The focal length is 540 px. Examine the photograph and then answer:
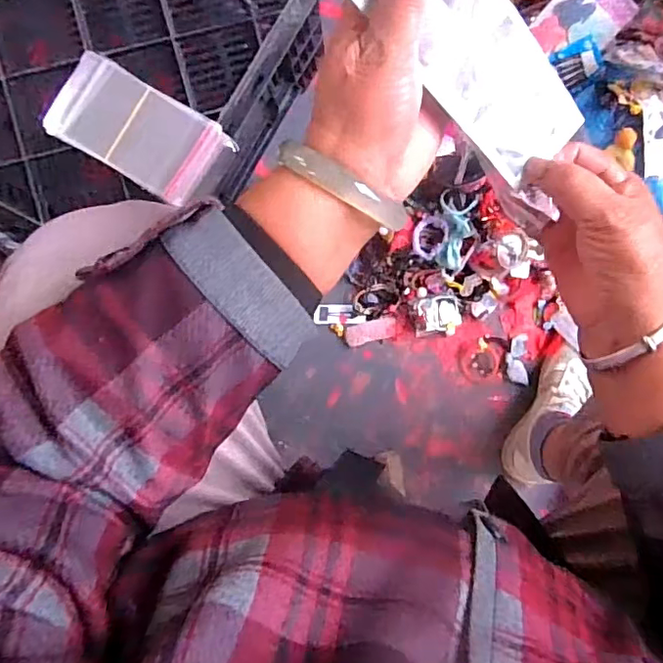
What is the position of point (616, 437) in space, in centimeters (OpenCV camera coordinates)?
(16.3, 5.9, 30.0)

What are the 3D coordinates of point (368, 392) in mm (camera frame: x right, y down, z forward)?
(59, 82, 810)

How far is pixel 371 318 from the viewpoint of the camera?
78.1 cm

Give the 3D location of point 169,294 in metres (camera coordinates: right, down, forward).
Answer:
(-0.070, -0.019, 0.256)

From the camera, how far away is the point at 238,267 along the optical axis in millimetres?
254

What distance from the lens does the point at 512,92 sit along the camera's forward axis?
265 mm

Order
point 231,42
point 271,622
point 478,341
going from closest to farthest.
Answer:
point 271,622 → point 231,42 → point 478,341

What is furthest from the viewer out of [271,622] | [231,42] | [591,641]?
[231,42]

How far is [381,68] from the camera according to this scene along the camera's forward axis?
0.759 feet

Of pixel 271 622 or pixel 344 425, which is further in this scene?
pixel 344 425

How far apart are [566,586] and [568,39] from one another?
673mm

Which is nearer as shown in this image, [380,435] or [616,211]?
[616,211]

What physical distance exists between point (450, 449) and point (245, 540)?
0.601 meters

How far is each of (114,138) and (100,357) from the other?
0.417 metres

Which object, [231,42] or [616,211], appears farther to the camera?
[231,42]

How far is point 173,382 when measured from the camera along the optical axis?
263 mm

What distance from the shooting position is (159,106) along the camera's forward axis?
1.893ft

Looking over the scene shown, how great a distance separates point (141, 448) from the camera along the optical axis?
0.266 metres

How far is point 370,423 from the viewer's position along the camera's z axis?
2.678ft

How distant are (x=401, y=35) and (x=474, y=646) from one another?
261 millimetres

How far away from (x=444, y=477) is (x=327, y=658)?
0.632 metres

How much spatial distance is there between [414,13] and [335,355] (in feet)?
1.963

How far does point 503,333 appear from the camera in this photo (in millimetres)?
774
